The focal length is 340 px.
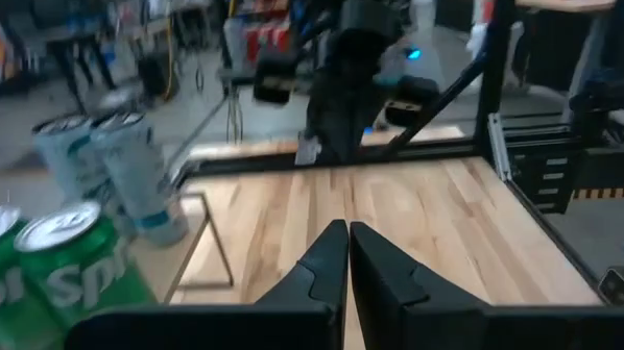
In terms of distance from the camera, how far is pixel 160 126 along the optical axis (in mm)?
3579

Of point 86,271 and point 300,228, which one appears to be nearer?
point 86,271

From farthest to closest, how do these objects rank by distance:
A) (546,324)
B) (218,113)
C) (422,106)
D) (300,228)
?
(218,113)
(300,228)
(422,106)
(546,324)

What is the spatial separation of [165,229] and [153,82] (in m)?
4.403

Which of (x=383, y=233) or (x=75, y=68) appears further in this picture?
(x=75, y=68)

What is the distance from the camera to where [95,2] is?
141.81 inches

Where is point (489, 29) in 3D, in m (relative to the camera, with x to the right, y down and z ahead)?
(0.348, -0.285, 0.651)

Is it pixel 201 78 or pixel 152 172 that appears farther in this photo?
pixel 201 78

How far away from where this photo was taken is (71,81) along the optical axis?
384.3 centimetres

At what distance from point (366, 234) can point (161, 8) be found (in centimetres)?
550.9

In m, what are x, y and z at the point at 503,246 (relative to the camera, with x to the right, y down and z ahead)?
(0.312, 0.116, 0.542)

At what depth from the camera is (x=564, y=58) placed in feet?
7.689

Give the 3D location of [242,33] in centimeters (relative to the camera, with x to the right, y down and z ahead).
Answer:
(-22.9, -46.7, 111.6)

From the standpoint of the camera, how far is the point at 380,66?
0.327 m

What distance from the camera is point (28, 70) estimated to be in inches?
176.37

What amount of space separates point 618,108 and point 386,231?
0.616 m

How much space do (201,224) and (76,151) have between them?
162 mm

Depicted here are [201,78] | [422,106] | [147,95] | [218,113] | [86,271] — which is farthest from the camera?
[201,78]

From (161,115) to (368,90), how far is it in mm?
4060

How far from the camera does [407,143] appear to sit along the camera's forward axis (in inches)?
30.69

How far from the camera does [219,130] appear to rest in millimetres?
3318

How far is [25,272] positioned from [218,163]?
638 mm

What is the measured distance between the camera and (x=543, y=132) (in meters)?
0.814
